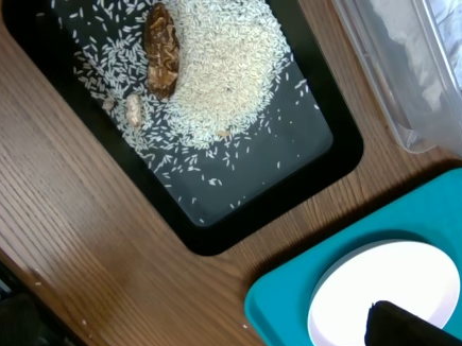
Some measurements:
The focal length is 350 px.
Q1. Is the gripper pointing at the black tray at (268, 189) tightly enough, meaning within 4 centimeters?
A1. no

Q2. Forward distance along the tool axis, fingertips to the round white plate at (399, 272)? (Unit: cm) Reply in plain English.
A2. Looking down the gripper's axis, the fingertips are behind the round white plate by 24.8 centimeters.

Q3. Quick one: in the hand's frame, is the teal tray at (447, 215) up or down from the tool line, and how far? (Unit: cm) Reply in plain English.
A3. The up/down move of the end effector in its own frame that lines it up with the teal tray at (447, 215) is 12.3 centimeters down.

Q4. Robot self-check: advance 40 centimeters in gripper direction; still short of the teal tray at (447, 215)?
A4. no

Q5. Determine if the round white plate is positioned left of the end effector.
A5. no

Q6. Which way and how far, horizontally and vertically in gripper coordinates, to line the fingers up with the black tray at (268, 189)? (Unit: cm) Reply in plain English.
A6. Aligning the claw with the black tray at (268, 189) in gripper coordinates takes 6.5 centimeters right and 7.9 centimeters down.

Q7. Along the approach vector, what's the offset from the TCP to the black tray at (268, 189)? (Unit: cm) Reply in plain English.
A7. Ignoring sideways offset, the black tray at (268, 189) is ahead of the fingertips along the gripper's pointing direction by 24.4 centimeters.

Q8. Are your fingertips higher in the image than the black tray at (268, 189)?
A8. No.

